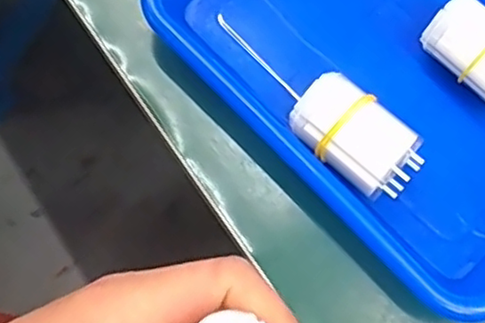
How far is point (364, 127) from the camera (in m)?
0.30
